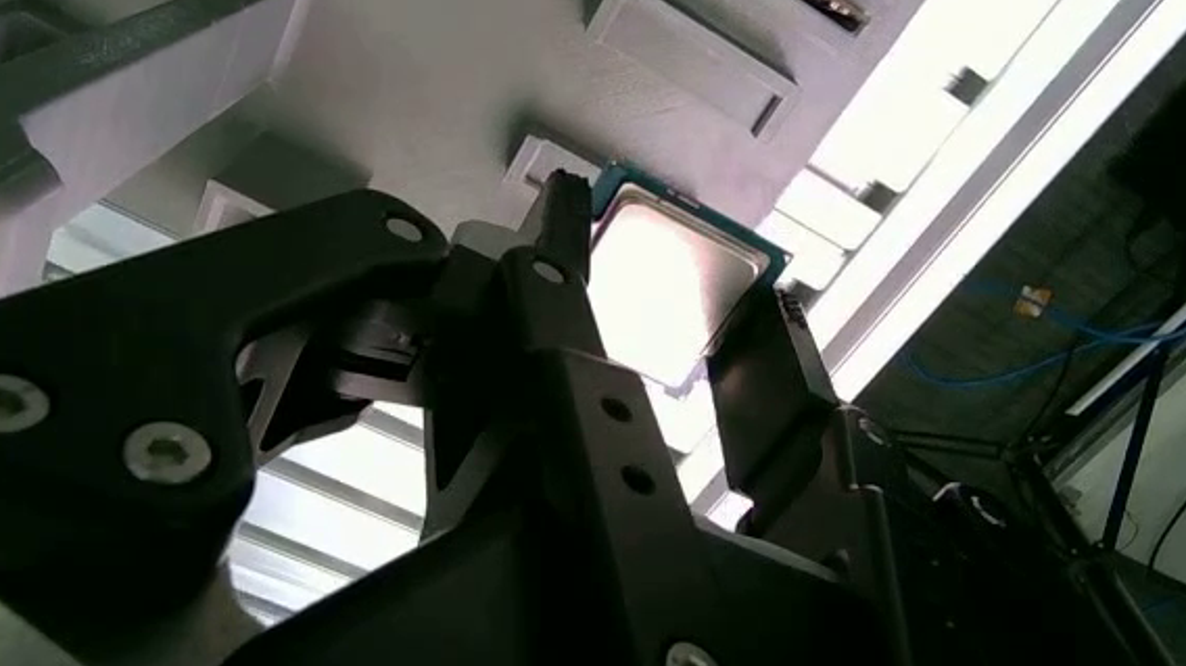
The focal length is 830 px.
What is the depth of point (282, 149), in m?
0.239
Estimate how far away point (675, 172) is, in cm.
24.4
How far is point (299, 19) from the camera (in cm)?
22.2
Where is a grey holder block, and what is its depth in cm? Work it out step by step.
Pixel: (637, 24)
Edges: (601, 4), (786, 113)
Apparent span = √((786 − 601)² + (113 − 4)²) = 215 px
Real span ≈ 5.7 cm
Distance from the camera = focal length × real span / apparent span = 830 × 5.7 / 215 = 22.0 cm
